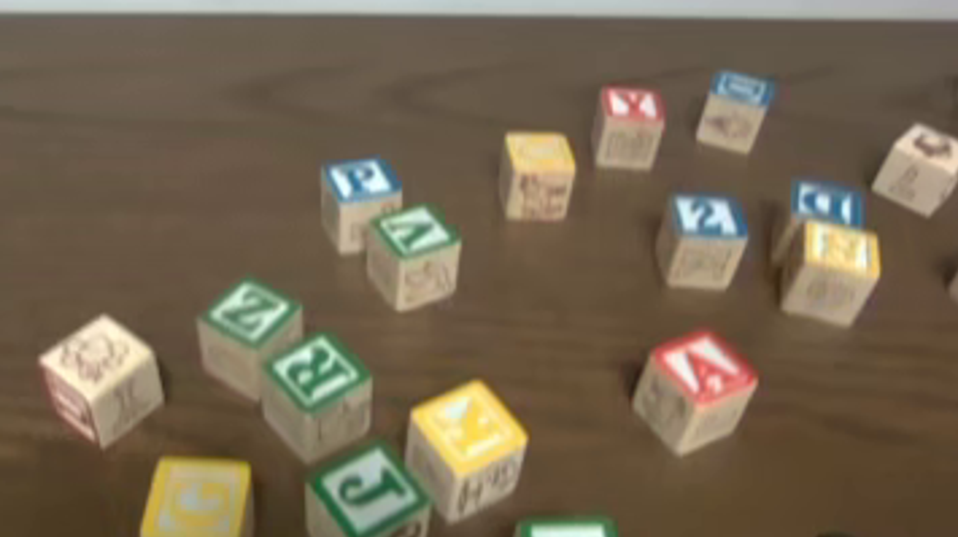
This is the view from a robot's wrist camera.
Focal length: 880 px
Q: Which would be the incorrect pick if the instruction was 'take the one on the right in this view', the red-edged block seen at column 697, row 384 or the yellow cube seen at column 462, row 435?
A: The yellow cube.
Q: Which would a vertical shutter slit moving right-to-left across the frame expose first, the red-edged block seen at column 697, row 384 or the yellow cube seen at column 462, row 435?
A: The red-edged block.
